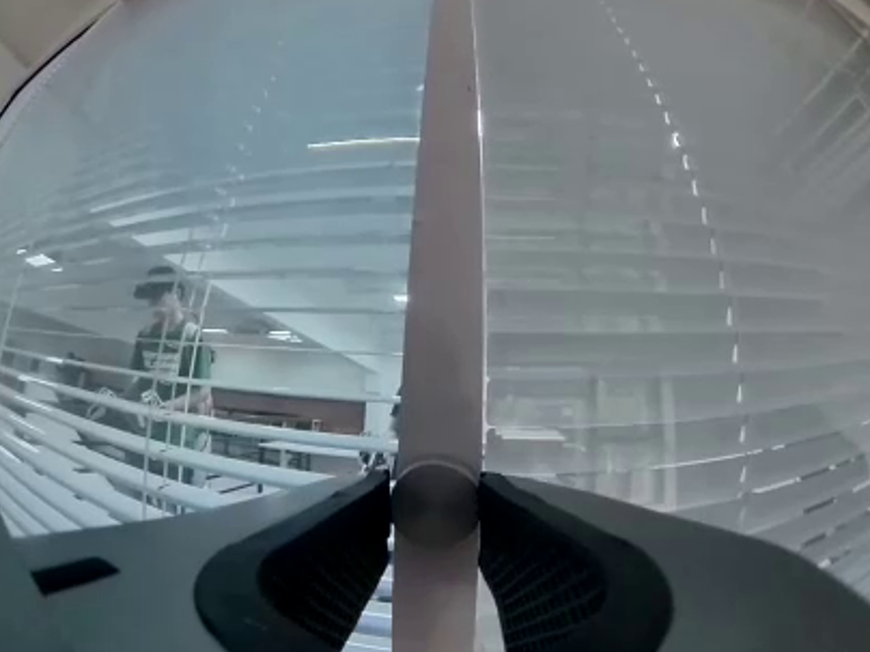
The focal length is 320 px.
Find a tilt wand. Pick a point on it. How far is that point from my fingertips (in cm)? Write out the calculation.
Where the fingertips would meet: pixel (408, 463), depth ≈ 10.7 cm
Tilt wand: pixel (442, 302), depth ≈ 12.2 cm
Ahead = object depth − fingertip depth = 12.2 − 10.7 = 1.5 cm
Right of the fingertips ≈ 1.2 cm
Down from the fingertips ≈ -5.6 cm
Total distance = √(ahead² + right² + down²) = √(1.5² + 1.2² + (-5.6)²) = 5.9 cm
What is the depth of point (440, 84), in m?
0.153
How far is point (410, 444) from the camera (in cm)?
11.0
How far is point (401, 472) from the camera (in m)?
0.106
